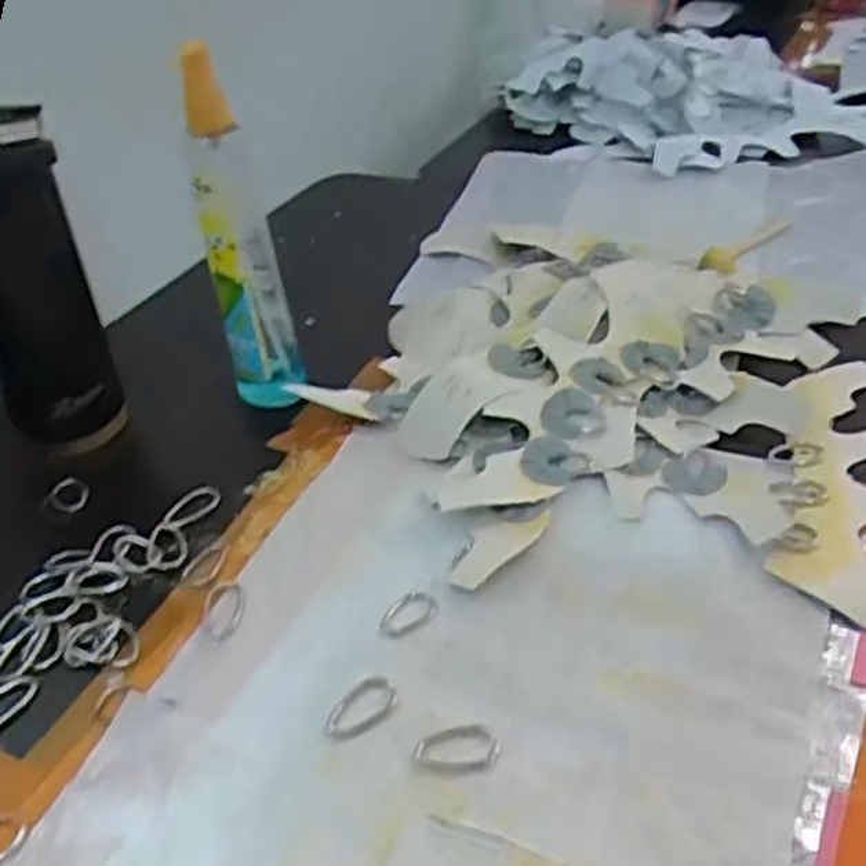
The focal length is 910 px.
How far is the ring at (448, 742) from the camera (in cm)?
36.8
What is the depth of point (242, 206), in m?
0.510
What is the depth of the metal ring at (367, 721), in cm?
38.4
